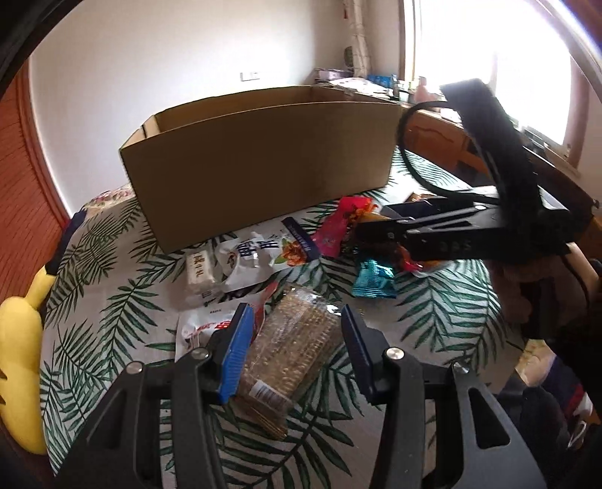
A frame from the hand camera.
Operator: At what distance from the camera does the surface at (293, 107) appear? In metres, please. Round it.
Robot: 0.17 metres
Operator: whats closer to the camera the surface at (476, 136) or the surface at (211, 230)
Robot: The surface at (476, 136)
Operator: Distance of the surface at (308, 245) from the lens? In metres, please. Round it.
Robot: 0.19 metres
